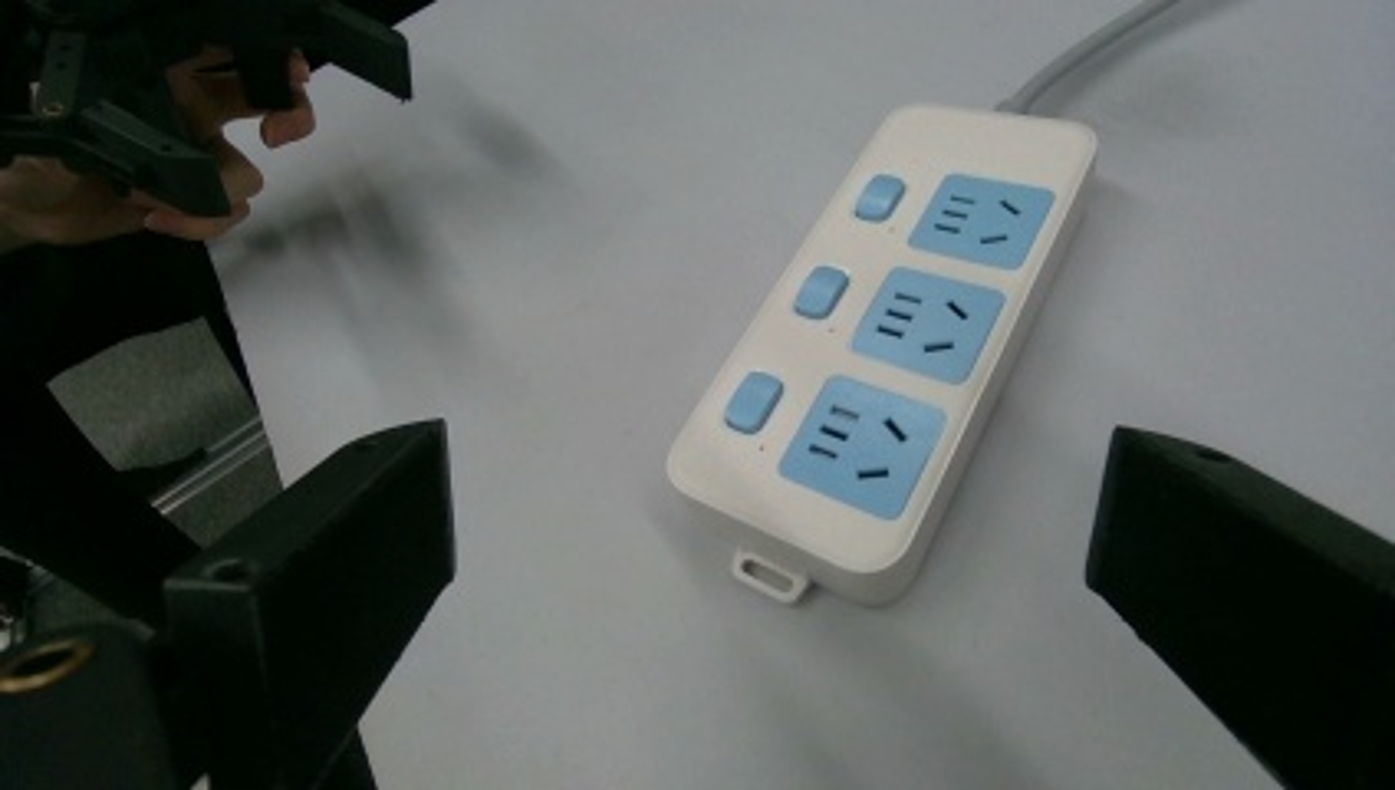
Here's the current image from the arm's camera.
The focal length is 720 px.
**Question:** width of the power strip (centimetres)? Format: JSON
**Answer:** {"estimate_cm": 7.1}

